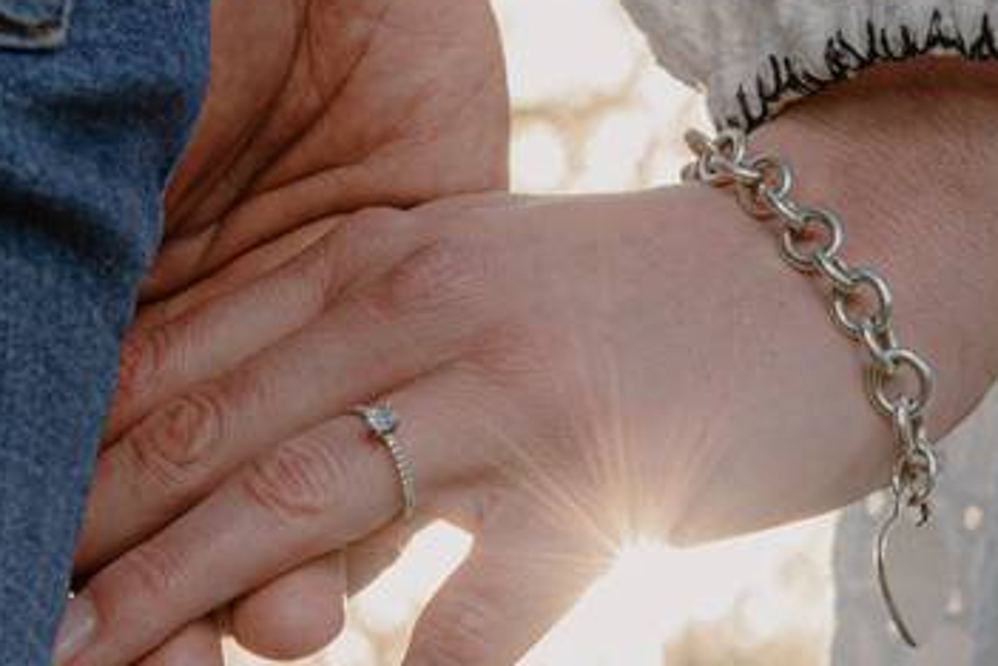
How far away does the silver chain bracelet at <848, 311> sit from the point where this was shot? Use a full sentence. From the viewpoint of this photo, the silver chain bracelet at <848, 311> is 44.2 centimetres away.
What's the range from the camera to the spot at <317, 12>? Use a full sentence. The distance from the camera to the spot at <317, 12> is 51.9 centimetres.
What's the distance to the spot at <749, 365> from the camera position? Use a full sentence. In camera coordinates, the spot at <749, 365> has a depth of 43.9 centimetres.
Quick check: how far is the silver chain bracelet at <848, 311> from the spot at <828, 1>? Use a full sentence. In the real scene, the silver chain bracelet at <848, 311> and the spot at <828, 1> are separated by 5.2 centimetres, point to point.
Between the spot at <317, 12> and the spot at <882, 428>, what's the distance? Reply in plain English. Straight-line distance, the spot at <317, 12> to the spot at <882, 428>: 14.8 centimetres.
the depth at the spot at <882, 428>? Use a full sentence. The distance between the lens and the spot at <882, 428> is 44.9 centimetres.
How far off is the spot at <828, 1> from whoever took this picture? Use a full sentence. The spot at <828, 1> lies at roughly 44.8 centimetres from the camera.
